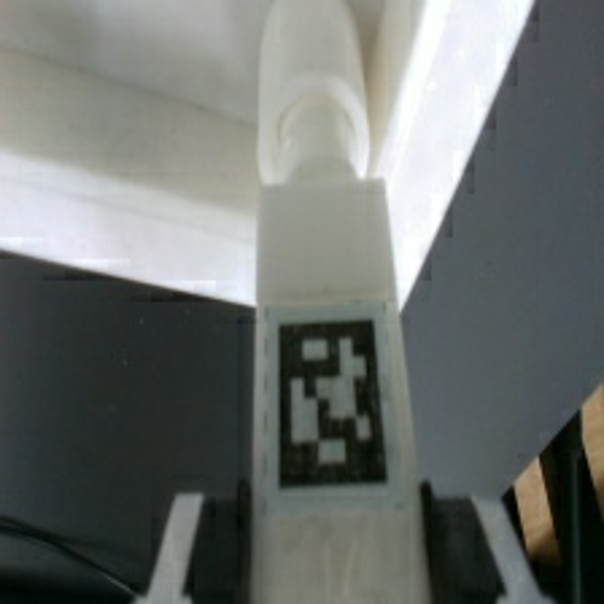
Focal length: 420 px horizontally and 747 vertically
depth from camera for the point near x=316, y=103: Approximately 0.106 m
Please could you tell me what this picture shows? It shows a close-up view along a white piece with a black-and-white marker on it, in front of white and dark grey surfaces.
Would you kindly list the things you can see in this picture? I can see a white piece with a patterned marker, a rounded white part, white angled surfaces, a dark grey surface, a dark cable and some light brown material.
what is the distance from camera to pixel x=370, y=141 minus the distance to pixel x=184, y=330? Approximately -0.081 m
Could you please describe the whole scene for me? A long white piece bearing a black-and-white square-patterned marker runs up the middle of the view, with a rounded white part beyond it. Behind it are white angled surfaces and a dark grey surface. Dark and light parts flank the white piece near the bottom, and a thin dark cable is at the lower left.
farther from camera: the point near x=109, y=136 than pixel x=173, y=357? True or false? False
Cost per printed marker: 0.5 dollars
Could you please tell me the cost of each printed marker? 0.5 dollars
